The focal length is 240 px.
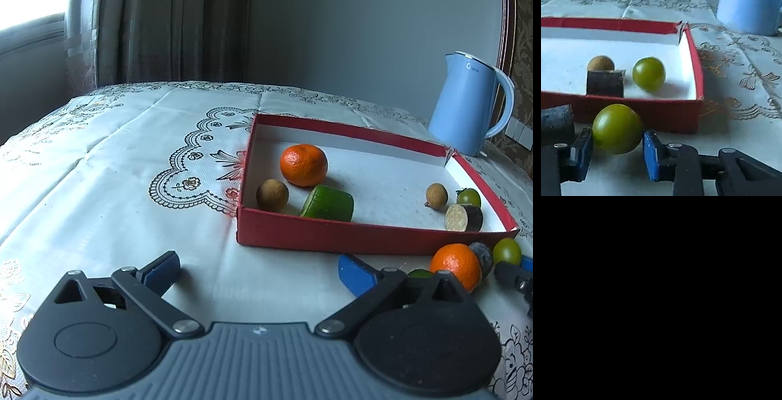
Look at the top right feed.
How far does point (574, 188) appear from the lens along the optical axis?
5.78 inches

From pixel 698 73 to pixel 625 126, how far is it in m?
0.120

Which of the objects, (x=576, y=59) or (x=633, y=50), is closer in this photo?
(x=576, y=59)

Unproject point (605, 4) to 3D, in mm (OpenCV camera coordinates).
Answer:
(-125, -215, 530)

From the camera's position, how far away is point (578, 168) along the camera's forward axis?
0.089 m

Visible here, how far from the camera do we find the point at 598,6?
1.682 ft

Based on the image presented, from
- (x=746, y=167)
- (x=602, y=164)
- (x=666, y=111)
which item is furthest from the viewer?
(x=666, y=111)

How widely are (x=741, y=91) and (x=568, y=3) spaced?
457mm

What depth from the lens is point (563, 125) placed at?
159 mm

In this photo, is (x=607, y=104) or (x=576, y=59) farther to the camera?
(x=576, y=59)

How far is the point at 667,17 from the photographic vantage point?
485mm

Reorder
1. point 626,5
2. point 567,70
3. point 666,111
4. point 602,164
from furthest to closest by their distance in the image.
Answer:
point 626,5, point 567,70, point 666,111, point 602,164

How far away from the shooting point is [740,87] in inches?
11.06

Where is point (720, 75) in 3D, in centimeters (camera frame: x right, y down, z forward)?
(7.5, -2.7, 30.1)

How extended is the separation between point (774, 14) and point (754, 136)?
33.8 cm

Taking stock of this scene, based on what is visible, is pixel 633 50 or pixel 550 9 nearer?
pixel 633 50

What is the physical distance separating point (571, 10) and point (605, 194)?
0.445 meters

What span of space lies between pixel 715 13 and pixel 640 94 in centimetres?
39.1

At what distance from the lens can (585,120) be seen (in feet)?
0.638

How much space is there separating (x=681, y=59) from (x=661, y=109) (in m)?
0.144

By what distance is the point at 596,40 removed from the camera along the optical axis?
339mm

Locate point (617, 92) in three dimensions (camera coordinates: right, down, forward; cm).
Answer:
(-3.6, -0.5, 20.4)

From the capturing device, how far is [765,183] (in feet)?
0.227
